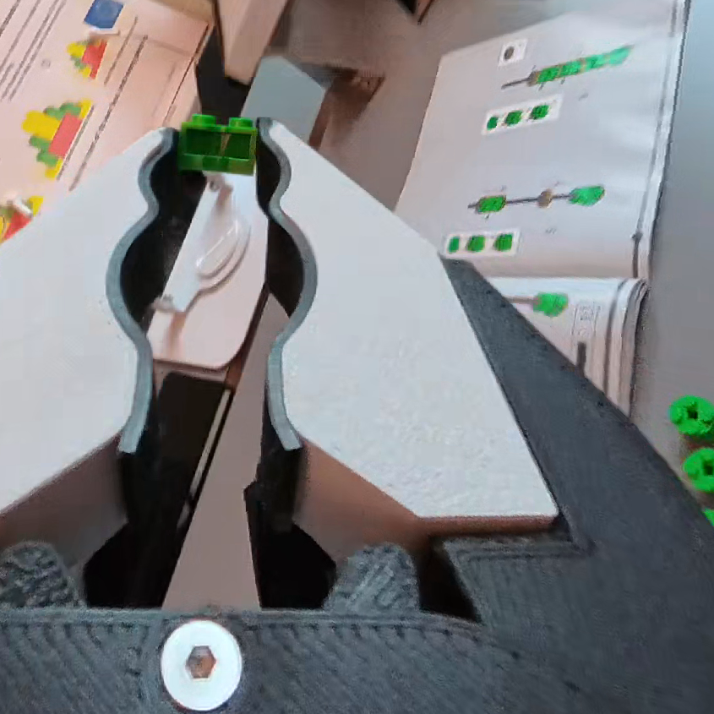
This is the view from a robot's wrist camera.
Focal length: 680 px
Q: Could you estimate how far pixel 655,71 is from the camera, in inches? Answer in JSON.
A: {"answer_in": 15.4}
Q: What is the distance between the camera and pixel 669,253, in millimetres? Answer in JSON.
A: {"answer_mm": 357}
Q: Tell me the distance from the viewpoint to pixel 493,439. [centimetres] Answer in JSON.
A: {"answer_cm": 7.9}
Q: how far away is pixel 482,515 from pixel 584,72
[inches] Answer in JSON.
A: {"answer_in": 16.6}
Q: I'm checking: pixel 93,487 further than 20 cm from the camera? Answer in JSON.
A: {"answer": false}
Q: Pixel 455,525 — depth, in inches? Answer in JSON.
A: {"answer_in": 2.8}
